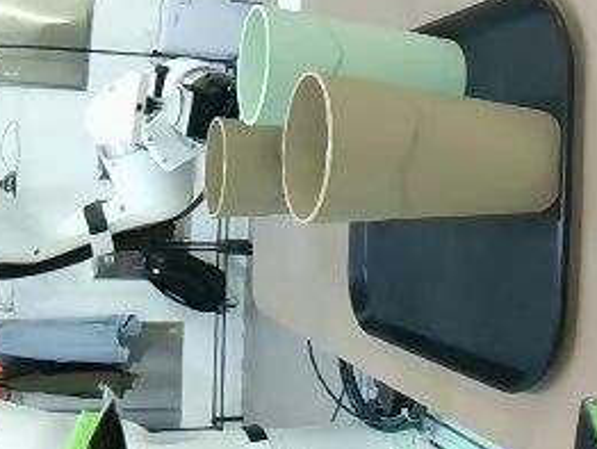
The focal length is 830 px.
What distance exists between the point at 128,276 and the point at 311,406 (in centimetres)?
126.2

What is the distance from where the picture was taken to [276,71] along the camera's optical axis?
544mm

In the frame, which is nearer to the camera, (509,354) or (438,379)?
(509,354)

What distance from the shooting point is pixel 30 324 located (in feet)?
13.134

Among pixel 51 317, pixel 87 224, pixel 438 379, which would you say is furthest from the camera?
pixel 51 317

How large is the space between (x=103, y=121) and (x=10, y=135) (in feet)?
11.243

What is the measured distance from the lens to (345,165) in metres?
0.425

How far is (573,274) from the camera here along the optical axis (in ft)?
1.562

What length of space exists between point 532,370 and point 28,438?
580mm

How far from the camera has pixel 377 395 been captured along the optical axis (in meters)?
1.019

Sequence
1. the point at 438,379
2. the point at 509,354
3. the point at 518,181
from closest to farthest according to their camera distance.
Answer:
the point at 518,181
the point at 509,354
the point at 438,379

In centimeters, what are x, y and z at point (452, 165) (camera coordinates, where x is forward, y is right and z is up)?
(45.1, 8.5, 3.3)

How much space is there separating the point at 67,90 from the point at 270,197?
12.192ft

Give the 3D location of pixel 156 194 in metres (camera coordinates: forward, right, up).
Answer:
(0.960, -0.167, 0.034)

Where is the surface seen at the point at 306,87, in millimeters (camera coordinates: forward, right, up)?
(475, 4, 79)

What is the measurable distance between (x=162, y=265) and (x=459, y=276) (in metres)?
3.602

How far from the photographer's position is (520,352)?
20.69 inches

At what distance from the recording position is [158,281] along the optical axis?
409.5 cm

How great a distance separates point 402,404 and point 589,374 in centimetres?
53.0

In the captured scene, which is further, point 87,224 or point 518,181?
point 87,224

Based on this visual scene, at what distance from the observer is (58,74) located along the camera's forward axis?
4126 millimetres

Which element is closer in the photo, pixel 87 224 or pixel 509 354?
pixel 509 354

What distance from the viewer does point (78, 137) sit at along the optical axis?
4.178 metres
